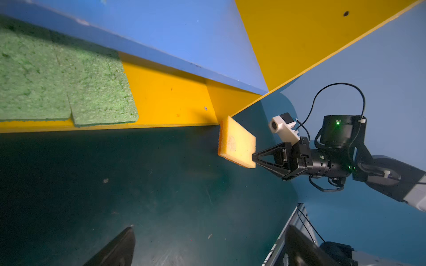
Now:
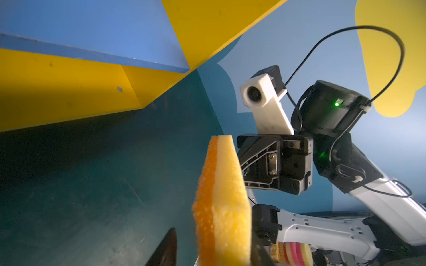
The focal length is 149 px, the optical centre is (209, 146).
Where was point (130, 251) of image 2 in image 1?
[200, 242]
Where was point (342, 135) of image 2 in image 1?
moved
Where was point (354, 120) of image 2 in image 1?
moved
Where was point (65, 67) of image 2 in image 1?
[178, 91]
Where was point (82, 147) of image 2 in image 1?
[179, 146]
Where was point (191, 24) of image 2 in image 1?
[274, 57]
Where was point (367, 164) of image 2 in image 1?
moved
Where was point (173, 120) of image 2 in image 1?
hidden
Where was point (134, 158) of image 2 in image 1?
[209, 163]
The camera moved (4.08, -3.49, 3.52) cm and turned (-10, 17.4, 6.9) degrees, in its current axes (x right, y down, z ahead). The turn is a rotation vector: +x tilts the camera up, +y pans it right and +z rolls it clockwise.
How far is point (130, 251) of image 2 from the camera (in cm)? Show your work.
In image 1: (200, 242)
Lens distortion: small, but non-square pixels can throw off triangulation
Depth by eye ≈ 22.4 cm
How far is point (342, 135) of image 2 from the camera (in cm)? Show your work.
In image 1: it moved, so can't triangulate
Depth by eye ≈ 22.7 cm
